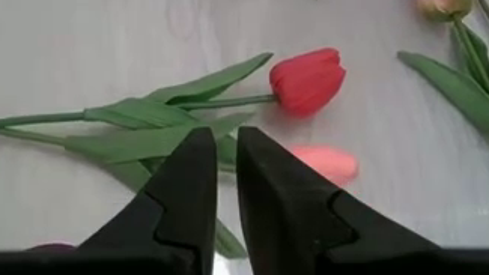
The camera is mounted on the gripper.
How much distance lies between the leaf at <479, 107> and the red tulip at <309, 74>, point to point? Roughly is fine.

5 inches

How wide is the red tulip at <309, 74>, for grasping purposes? Roughly is fine.

2 inches

